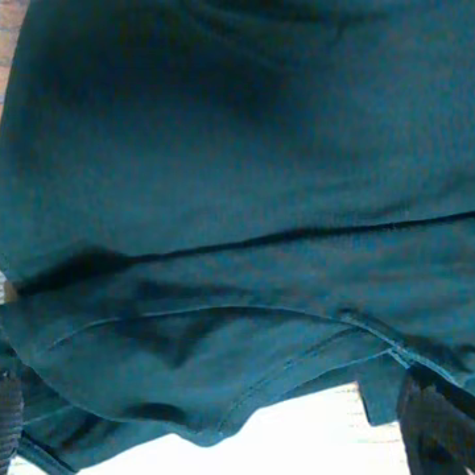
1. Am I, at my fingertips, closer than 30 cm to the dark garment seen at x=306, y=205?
Yes.
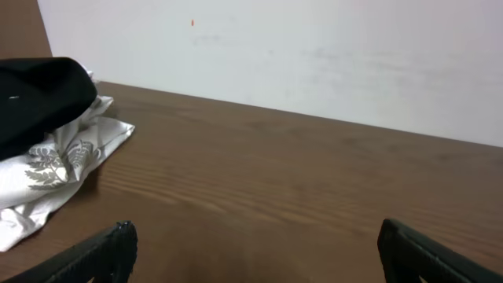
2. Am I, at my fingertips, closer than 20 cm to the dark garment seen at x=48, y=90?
No.
